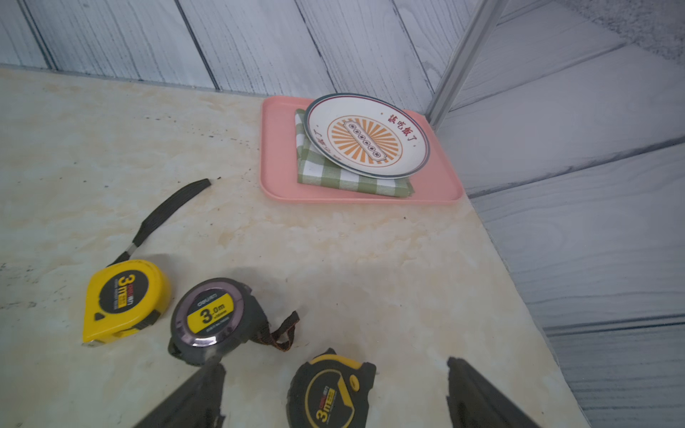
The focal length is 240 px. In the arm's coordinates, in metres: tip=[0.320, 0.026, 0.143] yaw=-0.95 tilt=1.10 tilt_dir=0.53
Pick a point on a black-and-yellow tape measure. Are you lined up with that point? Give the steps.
Black-and-yellow tape measure: at (330, 393)
Going straight down, the gripper lands at: (314, 387)
Offset right in the image ~ 0.012 m
Offset up in the image ~ -0.004 m
Image right, in the arm's axes = (cos(yaw), sin(yaw)) = (cos(-0.95), sin(-0.95)) = (0.582, -0.813)
Image up, in the arm's axes = (-sin(yaw), cos(yaw)) = (0.813, 0.582)
Move = offset right * image right + offset up * image up = 0.012 * (0.582, -0.813) + (-0.004) * (0.813, 0.582) = (0.004, -0.012) m
Goal = tip + move = (0.320, 0.026) + (0.004, -0.012) = (0.324, 0.014) m
Distance to move = sqrt(0.004**2 + (-0.012)**2) = 0.013 m
Lined up (within 0.02 m)? 0.013 < 0.02, so yes
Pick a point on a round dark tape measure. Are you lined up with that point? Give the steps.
Round dark tape measure: at (214, 319)
Going straight down, the gripper lands at: (314, 387)
Offset right in the image ~ -0.079 m
Offset up in the image ~ 0.038 m
Image right, in the arm's axes = (cos(yaw), sin(yaw)) = (cos(-0.95), sin(-0.95)) = (0.582, -0.813)
Image up, in the arm's axes = (-sin(yaw), cos(yaw)) = (0.813, 0.582)
Move = offset right * image right + offset up * image up = -0.079 * (0.582, -0.813) + 0.038 * (0.813, 0.582) = (-0.015, 0.086) m
Goal = tip + move = (0.320, 0.026) + (-0.015, 0.086) = (0.305, 0.112) m
Distance to move = sqrt((-0.015)**2 + 0.086**2) = 0.087 m
Lined up (within 0.02 m)? 0.087 >= 0.02, so no
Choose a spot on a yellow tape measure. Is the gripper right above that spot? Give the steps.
Yellow tape measure: at (126, 300)
Going straight down, the gripper lands at: (314, 387)
Offset right in the image ~ -0.154 m
Offset up in the image ~ 0.053 m
Image right, in the arm's axes = (cos(yaw), sin(yaw)) = (cos(-0.95), sin(-0.95)) = (0.582, -0.813)
Image up, in the arm's axes = (-sin(yaw), cos(yaw)) = (0.813, 0.582)
Move = offset right * image right + offset up * image up = -0.154 * (0.582, -0.813) + 0.053 * (0.813, 0.582) = (-0.047, 0.156) m
Goal = tip + move = (0.320, 0.026) + (-0.047, 0.156) = (0.273, 0.182) m
Distance to move = sqrt((-0.047)**2 + 0.156**2) = 0.163 m
Lined up (within 0.02 m)? 0.163 >= 0.02, so no
